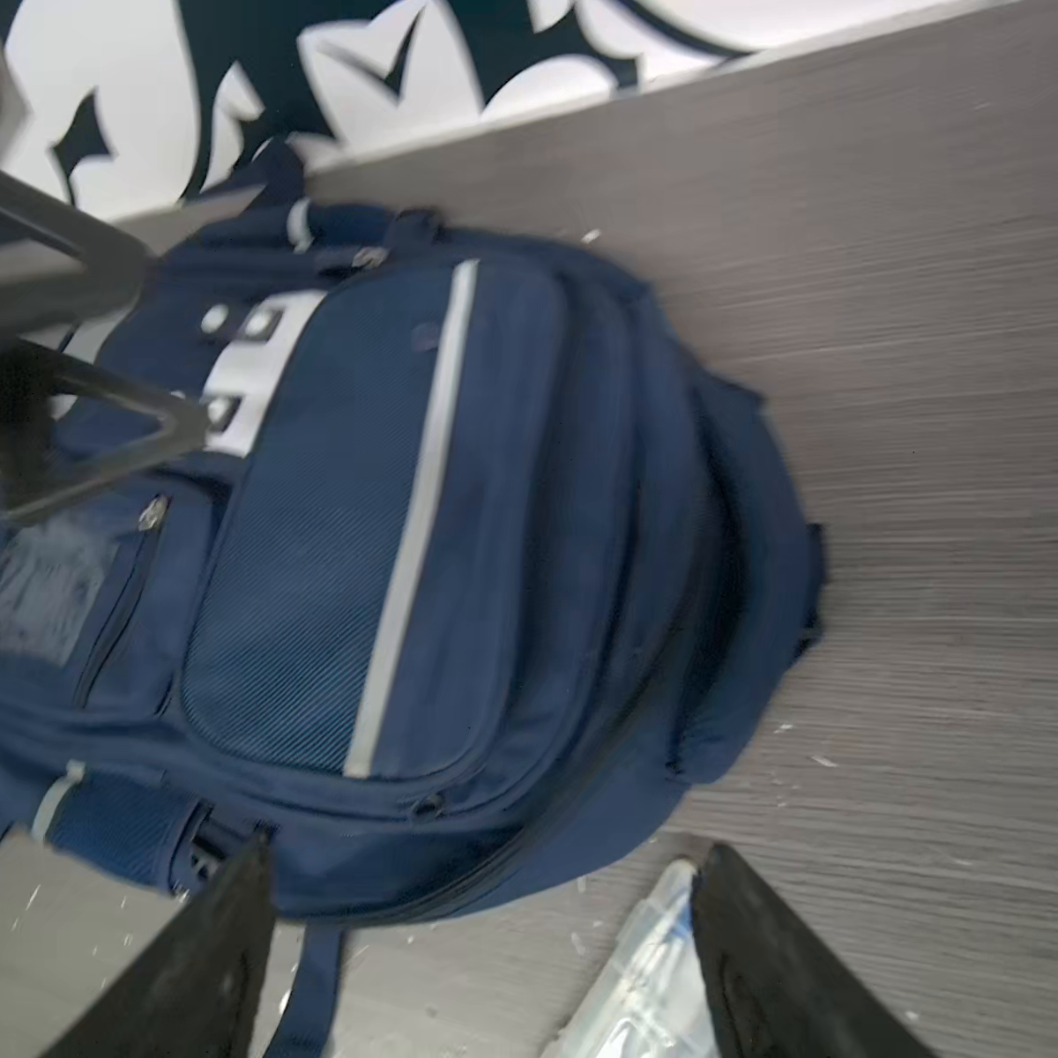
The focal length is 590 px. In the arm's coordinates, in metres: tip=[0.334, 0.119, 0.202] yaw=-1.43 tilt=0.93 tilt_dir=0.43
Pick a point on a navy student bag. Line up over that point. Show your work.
Navy student bag: at (414, 637)
Going straight down, the gripper lands at: (631, 835)
Error right in the picture: about -0.069 m
Error up in the picture: about 0.066 m
Picture right, in the arm's axes = (cos(yaw), sin(yaw)) = (cos(-1.43), sin(-1.43)) = (0.140, -0.990)
Picture up, in the arm's axes = (-sin(yaw), cos(yaw)) = (0.990, 0.140)
Move = error right * picture right + error up * picture up = -0.069 * (0.140, -0.990) + 0.066 * (0.990, 0.140) = (0.056, 0.078) m
Goal = tip + move = (0.334, 0.119) + (0.056, 0.078) = (0.390, 0.197) m
Length of the move = sqrt(0.056^2 + 0.078^2) = 0.096 m
Lined up before moving (within 0.02 m)? 0.096 >= 0.02, so no
